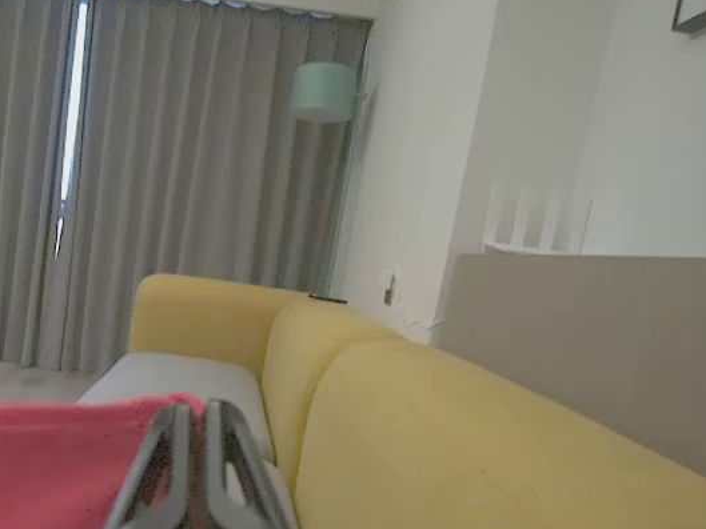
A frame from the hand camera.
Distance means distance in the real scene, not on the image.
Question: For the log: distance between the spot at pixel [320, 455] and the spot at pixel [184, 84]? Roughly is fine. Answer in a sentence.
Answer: It comes to 265 cm.

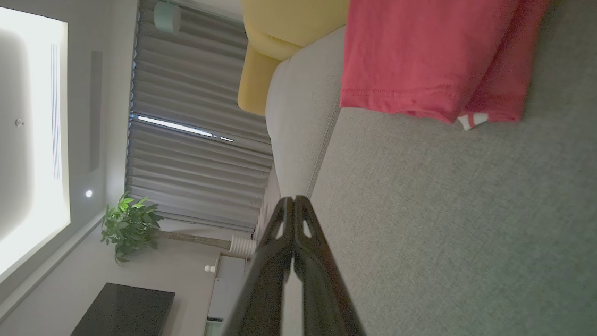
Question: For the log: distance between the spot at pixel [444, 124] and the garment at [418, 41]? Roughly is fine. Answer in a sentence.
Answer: It comes to 6 cm.

